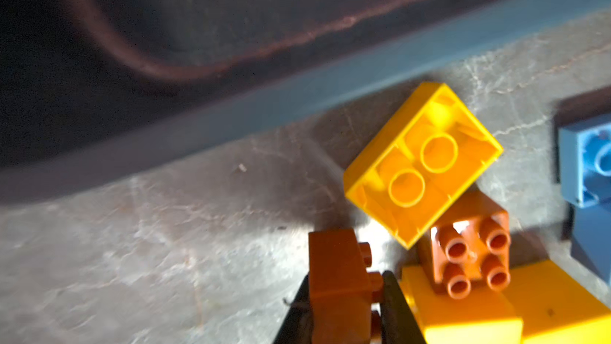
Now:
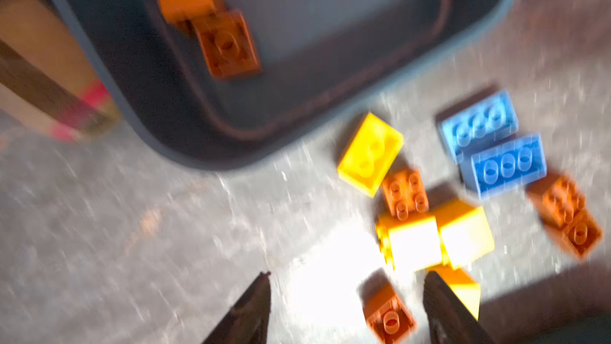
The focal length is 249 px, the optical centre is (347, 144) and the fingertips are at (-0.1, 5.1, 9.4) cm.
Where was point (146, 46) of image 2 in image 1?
out of view
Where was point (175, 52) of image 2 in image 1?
out of view
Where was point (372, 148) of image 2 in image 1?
[429, 152]
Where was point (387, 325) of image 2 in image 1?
out of view
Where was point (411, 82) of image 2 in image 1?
[531, 30]
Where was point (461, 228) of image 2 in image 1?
out of view
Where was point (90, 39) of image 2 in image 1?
out of view
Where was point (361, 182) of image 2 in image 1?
[390, 214]
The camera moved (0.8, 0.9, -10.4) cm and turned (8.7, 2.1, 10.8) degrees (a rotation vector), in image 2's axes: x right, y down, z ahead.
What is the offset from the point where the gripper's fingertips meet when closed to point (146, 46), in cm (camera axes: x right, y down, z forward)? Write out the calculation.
Match in image 1: out of view, so can't triangulate
Depth ≈ 16.2 cm
Right of the camera ≈ -13.1 cm
Down from the camera ≈ -6.0 cm
Offset = (right, down, depth) − fingertips = (-13.1, -6.0, 16.2) − (-0.1, 5.1, 9.4) = (-13.0, -11.1, 6.8) cm
Between the fingers? no
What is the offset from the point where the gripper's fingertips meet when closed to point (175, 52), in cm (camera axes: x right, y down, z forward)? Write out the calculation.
Match in image 1: out of view, so can't triangulate
Depth ≈ 18.1 cm
Right of the camera ≈ -12.5 cm
Down from the camera ≈ -6.3 cm
Offset = (right, down, depth) − fingertips = (-12.5, -6.3, 18.1) − (-0.1, 5.1, 9.4) = (-12.4, -11.4, 8.7) cm
Between the fingers? no
